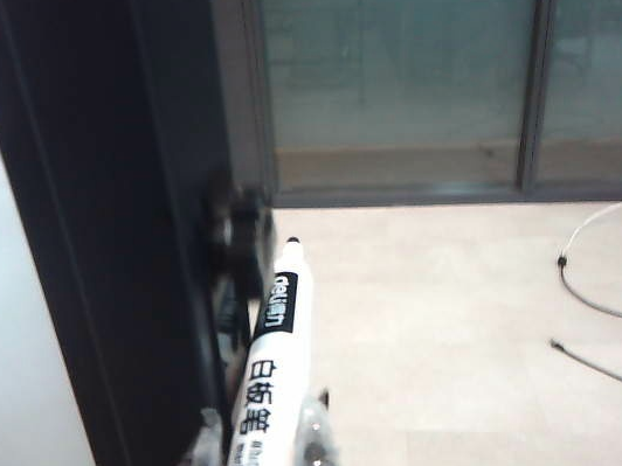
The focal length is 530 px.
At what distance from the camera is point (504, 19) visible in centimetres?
185.6

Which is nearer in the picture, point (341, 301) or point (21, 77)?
point (21, 77)

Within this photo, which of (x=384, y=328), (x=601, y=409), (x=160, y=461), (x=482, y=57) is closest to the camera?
(x=160, y=461)

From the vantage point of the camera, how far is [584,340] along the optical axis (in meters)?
1.416

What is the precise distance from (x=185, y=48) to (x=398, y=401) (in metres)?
1.265

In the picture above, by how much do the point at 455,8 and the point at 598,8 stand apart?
482mm

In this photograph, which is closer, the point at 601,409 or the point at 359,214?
the point at 601,409

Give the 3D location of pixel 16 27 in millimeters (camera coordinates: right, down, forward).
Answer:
(-41, -29, 74)

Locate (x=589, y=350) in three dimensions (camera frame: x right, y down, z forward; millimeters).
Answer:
(714, 302, 1377)

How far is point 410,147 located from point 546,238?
1.967ft

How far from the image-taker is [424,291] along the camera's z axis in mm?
1647

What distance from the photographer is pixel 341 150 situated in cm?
210.7

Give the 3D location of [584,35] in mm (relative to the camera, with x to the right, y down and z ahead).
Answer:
(956, -692, 1865)

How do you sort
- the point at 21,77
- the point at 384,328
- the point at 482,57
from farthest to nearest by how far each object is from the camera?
the point at 482,57, the point at 384,328, the point at 21,77

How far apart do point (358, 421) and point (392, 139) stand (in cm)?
119.3

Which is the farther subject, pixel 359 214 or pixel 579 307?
pixel 359 214

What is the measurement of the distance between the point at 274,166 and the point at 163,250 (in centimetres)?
206.6

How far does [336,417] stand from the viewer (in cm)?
122.0

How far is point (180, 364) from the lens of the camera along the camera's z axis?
0.327 ft

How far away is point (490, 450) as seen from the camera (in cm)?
112.0

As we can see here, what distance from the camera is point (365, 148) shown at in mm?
2100

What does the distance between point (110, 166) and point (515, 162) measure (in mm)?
2197

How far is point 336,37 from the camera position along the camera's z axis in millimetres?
1911
